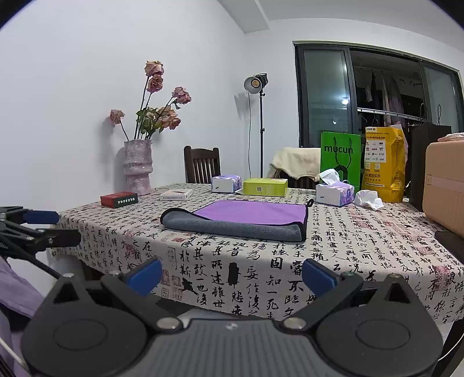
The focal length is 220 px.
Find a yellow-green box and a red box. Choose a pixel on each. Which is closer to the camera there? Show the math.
Yellow-green box: at (253, 186), depth ≈ 83.5 cm
Red box: at (119, 199), depth ≈ 65.0 cm
Depths: 65.0 < 83.5
Answer: red box
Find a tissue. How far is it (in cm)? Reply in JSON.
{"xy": [366, 198], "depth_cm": 62.7}
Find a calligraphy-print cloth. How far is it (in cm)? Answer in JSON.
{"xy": [245, 276], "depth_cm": 32.6}
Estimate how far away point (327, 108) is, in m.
2.096
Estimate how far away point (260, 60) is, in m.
2.085
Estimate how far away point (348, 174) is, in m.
0.804
